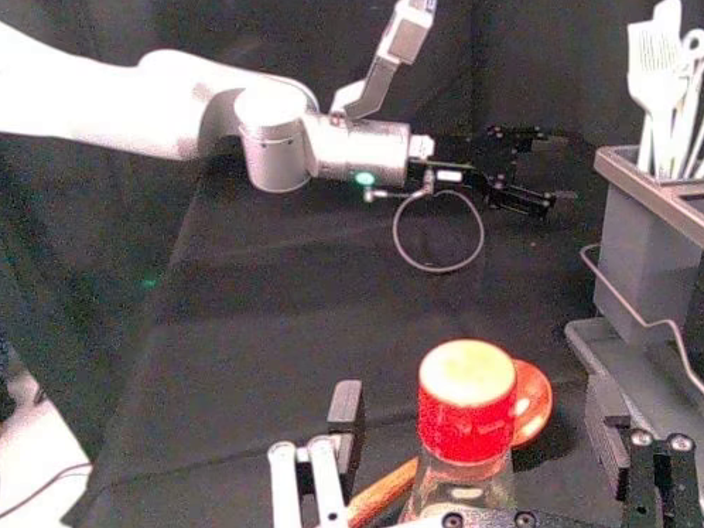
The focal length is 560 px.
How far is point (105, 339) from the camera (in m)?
0.951
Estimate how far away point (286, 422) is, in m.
0.372
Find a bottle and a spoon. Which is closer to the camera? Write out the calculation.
Bottle: at (468, 377), depth ~ 15.9 cm
Spoon: at (533, 388), depth ~ 36.3 cm
Compare the depths: 15.9 < 36.3
Closer to the camera: bottle
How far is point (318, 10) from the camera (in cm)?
81.5
